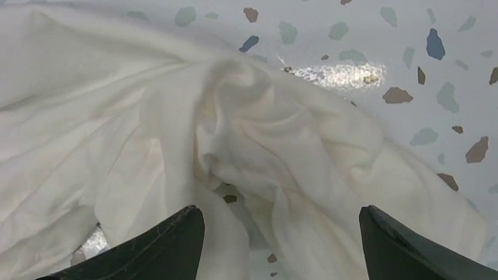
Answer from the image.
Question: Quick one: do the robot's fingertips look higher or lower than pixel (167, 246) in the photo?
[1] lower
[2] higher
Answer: 2

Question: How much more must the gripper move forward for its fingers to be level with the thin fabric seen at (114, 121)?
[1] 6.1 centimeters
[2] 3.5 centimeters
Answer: 1

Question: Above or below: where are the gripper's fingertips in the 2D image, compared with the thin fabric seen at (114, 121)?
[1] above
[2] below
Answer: 2

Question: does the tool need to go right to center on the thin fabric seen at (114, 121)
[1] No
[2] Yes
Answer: 1

